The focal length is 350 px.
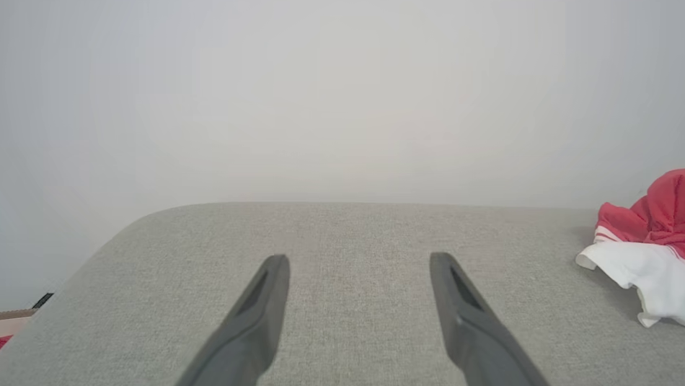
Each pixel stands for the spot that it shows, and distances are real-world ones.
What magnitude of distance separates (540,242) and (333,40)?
0.407m

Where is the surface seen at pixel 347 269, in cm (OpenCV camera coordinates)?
(0.5, 7.4, 34.3)

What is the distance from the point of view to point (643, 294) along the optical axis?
262 millimetres

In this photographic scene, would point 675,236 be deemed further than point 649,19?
No

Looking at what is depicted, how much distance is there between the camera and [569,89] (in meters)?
0.585

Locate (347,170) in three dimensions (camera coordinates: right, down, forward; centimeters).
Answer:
(1.0, -4.1, 65.8)

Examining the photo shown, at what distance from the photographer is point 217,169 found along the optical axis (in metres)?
0.662

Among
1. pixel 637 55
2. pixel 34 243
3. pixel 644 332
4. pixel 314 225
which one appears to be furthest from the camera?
pixel 34 243

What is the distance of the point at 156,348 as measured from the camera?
27.5 centimetres

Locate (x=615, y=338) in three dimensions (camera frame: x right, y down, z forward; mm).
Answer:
(213, 113, 257)

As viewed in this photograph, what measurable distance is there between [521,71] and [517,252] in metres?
0.356

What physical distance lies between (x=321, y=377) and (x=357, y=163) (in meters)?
0.450

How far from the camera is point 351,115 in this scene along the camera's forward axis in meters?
0.611

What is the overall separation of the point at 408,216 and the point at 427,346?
0.203m

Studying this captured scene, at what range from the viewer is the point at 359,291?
31.3cm

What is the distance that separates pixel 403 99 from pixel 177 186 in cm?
44.2

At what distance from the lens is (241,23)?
1.764 ft

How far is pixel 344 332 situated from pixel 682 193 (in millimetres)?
350

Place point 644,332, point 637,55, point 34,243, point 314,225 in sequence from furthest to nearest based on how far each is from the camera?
1. point 34,243
2. point 637,55
3. point 314,225
4. point 644,332

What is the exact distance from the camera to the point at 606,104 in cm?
59.5

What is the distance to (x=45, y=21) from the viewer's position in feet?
1.750

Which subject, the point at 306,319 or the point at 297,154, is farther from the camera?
the point at 297,154

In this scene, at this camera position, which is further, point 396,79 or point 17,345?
point 396,79
